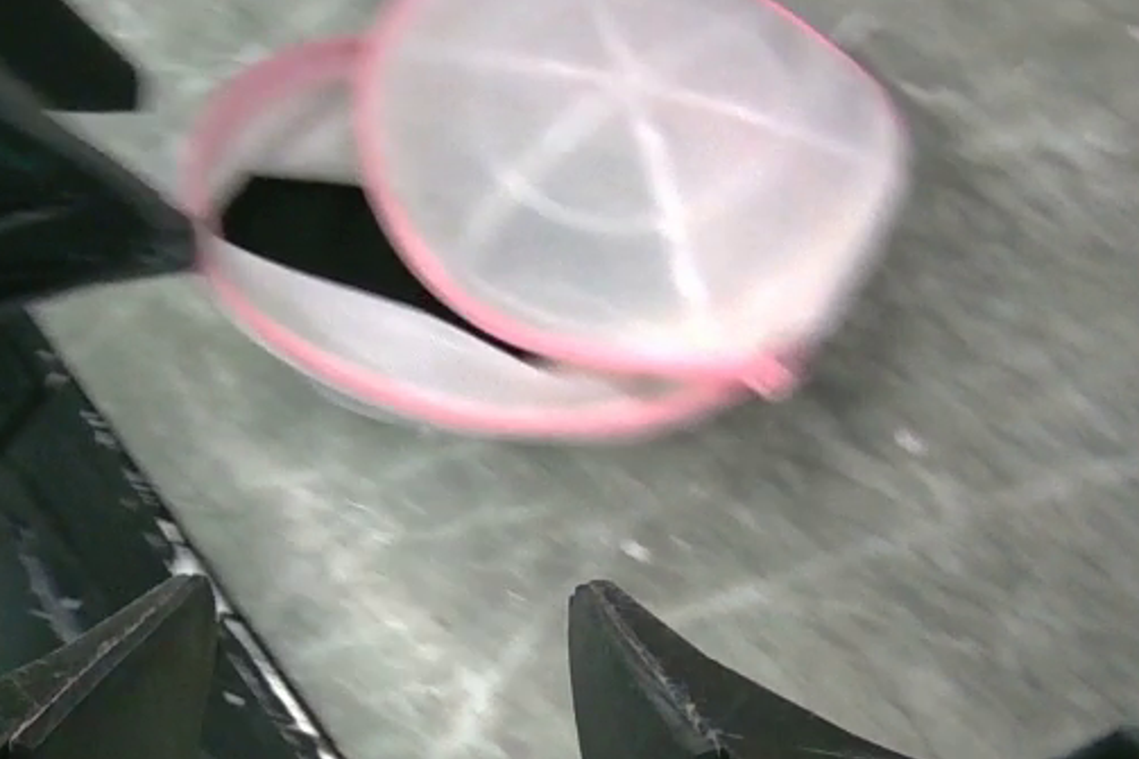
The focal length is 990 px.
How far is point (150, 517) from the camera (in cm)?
41.3
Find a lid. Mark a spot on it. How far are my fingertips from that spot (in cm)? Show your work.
Where the fingertips would meet: pixel (391, 597), depth ~ 14.9 cm
Lid: pixel (635, 143), depth ~ 26.3 cm
Ahead = object depth - fingertip depth = 26.3 - 14.9 = 11.4 cm
Right of the fingertips ~ 6.1 cm
Down from the fingertips ~ -10.7 cm
Distance = sqrt(ahead**2 + right**2 + down**2) = sqrt(11.4**2 + 6.1**2 + (-10.7)**2) = 16.8 cm
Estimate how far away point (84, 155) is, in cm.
22.1
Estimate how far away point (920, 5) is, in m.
0.328
